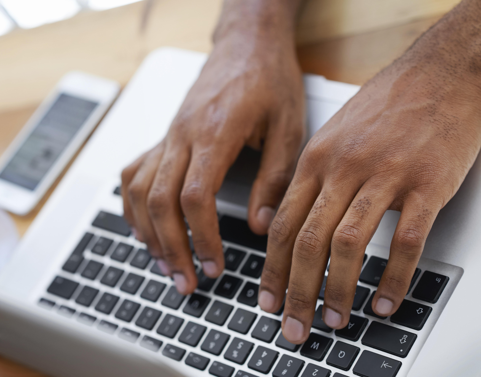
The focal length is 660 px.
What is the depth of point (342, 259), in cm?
36.9
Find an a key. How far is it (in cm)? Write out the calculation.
Pixel: (388, 339)
Endpoints: (364, 333), (412, 345)
Size in the image = √((412 − 364)² + (345 − 333)²) = 49 px
Actual size ≈ 2.7 cm
Depth = focal length × actual size ÷ size in the image = 660 × 2.7 ÷ 49 = 36.4 cm
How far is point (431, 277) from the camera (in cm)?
37.6
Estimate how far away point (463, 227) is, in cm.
38.4
